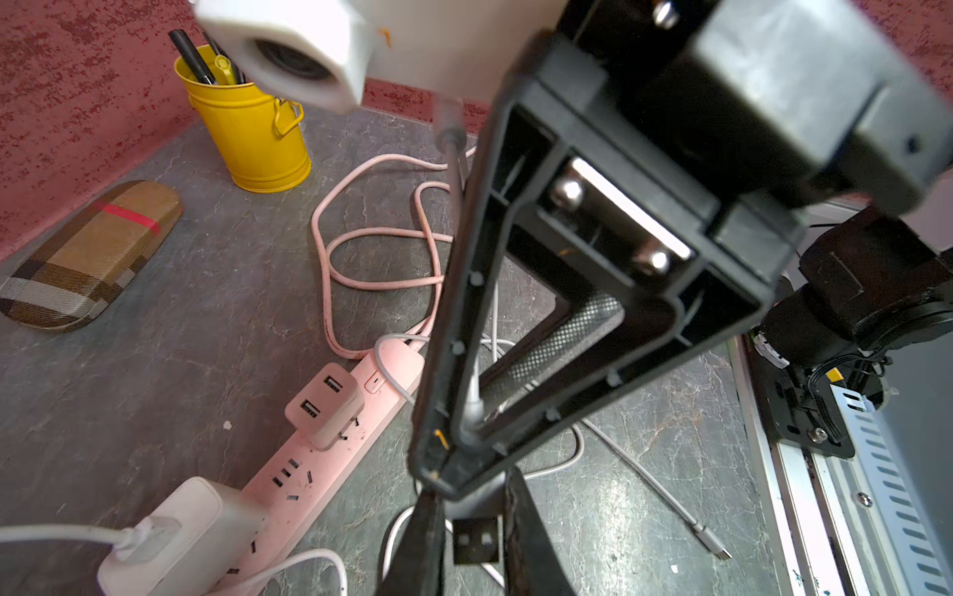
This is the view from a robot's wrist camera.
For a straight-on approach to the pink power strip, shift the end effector 4.6 inches left and 4.5 inches down.
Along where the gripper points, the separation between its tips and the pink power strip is 3.2 inches.
